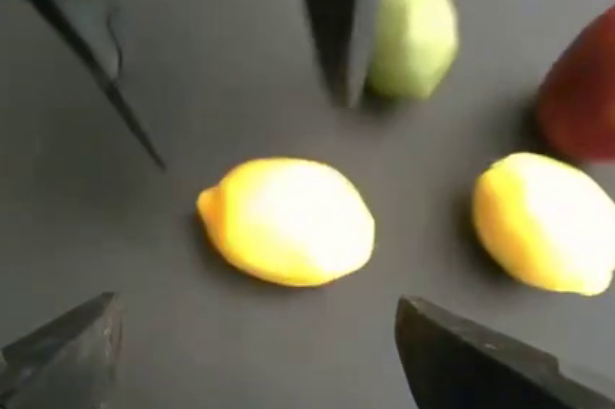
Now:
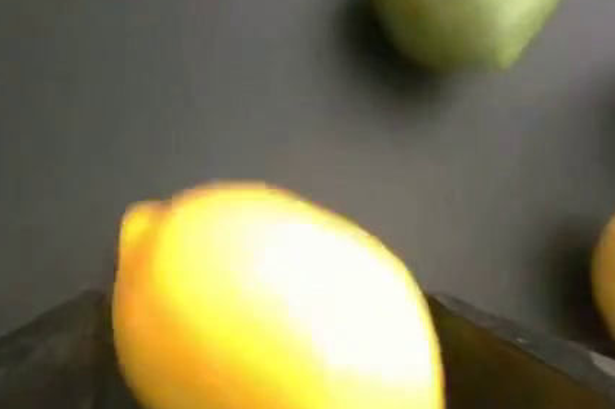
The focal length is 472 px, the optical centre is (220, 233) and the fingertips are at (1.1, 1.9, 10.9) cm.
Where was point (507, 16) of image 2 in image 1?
[427, 70]
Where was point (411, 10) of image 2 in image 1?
[378, 69]
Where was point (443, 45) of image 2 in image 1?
[395, 87]
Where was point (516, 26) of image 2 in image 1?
[431, 76]
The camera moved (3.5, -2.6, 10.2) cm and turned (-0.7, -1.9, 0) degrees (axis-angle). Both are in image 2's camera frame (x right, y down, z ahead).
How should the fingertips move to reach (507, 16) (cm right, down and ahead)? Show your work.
In image 1: (427, 70)
Lens distortion: small
With the camera's turn undone = (427, 70) rotated by (0.7, 1.9, 0) degrees = (447, 61)
Shift in x = 447 − 507 = -60 px
Pixels from centre = 447 − 220 = 227 px
Depth = (focal length × move right − pixels from centre × move ahead) / shift = (472 × 3.5 − 227 × 10.2) / (-60) = (1652 − 2315.4) / (-60) = -663.4 / (-60) = 11.1 cm
Right of the camera = (x − centre x) × depth / focal length = (507 − 220) × 11.1 / 472 = 6.7 cm
Down from the camera = (y − centre y) × depth / focal length = (16 − 233) × 11.1 / 472 = -5.1 cm
Offset = (right, down, depth) − fingertips = (6.7, -5.1, 11.1) − (1.1, 1.9, 10.9) = (5.6, -7.0, 0.2) cm
Between the fingers? no
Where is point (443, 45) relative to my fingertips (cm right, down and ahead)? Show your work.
In image 1: (395, 87)
Lens distortion: small, but the parallax is too slight for a reliable depth
Depth ≈ 11.8 cm
Right of the camera = (x − centre x) × depth / focal length = (443 − 220) × 11.8 / 472 = 5.6 cm
Down from the camera = (y − centre y) × depth / focal length = (45 − 233) × 11.8 / 472 = -4.7 cm
Offset = (right, down, depth) − fingertips = (5.6, -4.7, 11.8) − (1.1, 1.9, 10.9) = (4.5, -6.6, 0.9) cm
Between the fingers? no
